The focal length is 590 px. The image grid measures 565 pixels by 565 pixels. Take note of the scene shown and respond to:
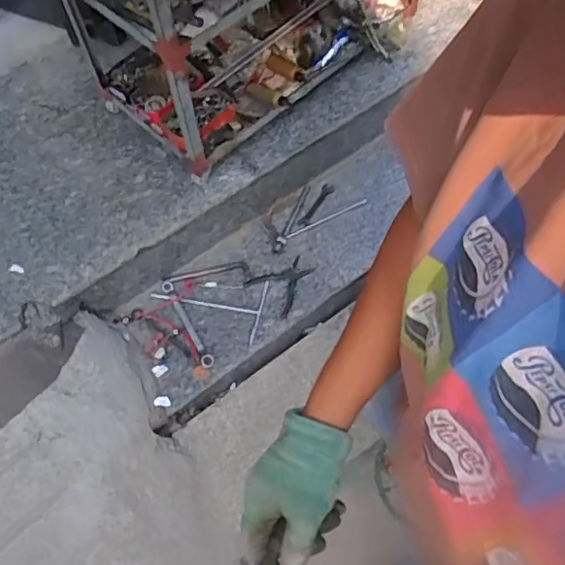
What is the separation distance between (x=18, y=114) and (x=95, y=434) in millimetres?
860

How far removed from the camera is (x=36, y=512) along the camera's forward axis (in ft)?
3.879

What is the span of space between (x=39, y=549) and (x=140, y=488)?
21.7cm

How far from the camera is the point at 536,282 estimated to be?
28.2 cm

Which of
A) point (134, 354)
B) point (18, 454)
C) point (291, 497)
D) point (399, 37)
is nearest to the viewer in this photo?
point (291, 497)

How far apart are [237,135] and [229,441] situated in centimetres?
70.0

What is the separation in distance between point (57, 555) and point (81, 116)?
3.393ft

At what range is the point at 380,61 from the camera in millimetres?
1449

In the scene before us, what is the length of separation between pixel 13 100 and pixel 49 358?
729 millimetres

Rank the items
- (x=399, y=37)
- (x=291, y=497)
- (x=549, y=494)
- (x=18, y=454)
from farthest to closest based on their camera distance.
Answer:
(x=399, y=37) → (x=18, y=454) → (x=291, y=497) → (x=549, y=494)

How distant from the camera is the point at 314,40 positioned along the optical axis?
4.574ft

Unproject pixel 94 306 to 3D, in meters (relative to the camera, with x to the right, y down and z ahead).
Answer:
(-0.452, 0.057, 1.419)

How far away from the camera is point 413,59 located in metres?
1.461

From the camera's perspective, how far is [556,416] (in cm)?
28.4

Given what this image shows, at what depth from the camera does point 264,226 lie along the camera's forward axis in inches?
59.18

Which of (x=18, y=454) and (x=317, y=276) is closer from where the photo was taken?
(x=18, y=454)

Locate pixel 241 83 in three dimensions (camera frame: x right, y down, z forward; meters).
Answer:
(-0.099, -0.478, 1.413)

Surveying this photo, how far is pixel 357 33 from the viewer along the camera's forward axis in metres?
1.421

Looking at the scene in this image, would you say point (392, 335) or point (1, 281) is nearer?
point (392, 335)

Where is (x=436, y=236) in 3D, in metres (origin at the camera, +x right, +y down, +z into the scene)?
(0.094, -0.028, 0.360)

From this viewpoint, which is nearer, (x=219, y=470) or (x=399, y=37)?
(x=219, y=470)

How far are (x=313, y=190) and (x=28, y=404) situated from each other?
2.765ft
